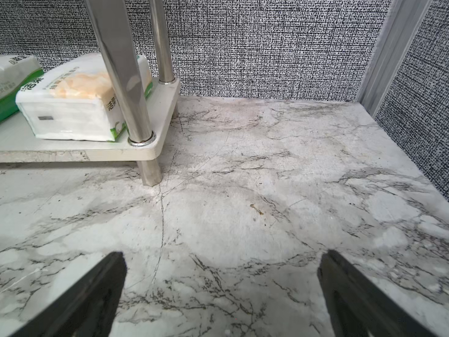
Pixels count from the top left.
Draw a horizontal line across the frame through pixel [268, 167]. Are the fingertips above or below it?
below
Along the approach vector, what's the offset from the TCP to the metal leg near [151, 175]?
6.0 inches
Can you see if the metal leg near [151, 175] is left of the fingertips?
yes
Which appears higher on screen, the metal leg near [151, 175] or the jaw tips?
the metal leg near [151, 175]
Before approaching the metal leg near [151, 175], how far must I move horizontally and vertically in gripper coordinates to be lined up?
3.6 inches to the left, 2.2 inches down
